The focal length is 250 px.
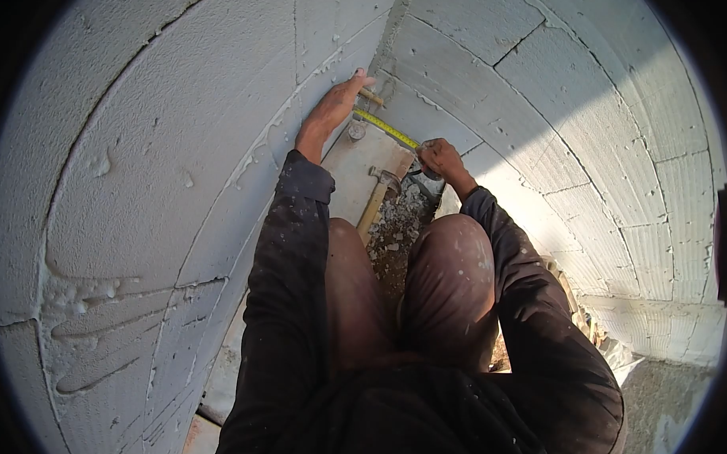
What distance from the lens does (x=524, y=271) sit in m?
0.309

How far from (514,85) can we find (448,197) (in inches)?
16.58

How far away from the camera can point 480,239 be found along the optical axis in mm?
346

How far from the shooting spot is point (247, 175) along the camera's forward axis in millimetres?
289

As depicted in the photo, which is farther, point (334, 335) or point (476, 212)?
point (476, 212)

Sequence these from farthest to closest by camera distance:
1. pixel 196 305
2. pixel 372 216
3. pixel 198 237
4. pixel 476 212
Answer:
pixel 372 216, pixel 476 212, pixel 196 305, pixel 198 237

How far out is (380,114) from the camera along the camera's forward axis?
71.2 centimetres

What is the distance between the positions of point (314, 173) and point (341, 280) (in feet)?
0.518

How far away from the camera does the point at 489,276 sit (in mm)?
343

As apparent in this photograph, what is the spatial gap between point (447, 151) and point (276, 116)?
0.347 m

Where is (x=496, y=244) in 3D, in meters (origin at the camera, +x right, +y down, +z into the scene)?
(0.219, 0.025, 0.359)

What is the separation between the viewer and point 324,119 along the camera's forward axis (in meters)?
0.343

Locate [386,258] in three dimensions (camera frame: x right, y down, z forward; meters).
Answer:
(0.071, 0.098, 0.756)

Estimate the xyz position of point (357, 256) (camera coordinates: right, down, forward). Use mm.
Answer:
(-9, 46, 376)

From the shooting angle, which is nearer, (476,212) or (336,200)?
(476,212)

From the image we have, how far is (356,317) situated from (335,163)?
1.723ft

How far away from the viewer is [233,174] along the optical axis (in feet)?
0.833

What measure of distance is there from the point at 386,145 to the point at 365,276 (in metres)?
0.544

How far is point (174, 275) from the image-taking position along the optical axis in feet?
0.688

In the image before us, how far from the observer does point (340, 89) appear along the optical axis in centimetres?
34.4

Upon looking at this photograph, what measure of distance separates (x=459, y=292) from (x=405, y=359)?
0.139m

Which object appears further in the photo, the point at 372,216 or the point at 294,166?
the point at 372,216

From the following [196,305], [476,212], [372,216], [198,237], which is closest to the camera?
[198,237]
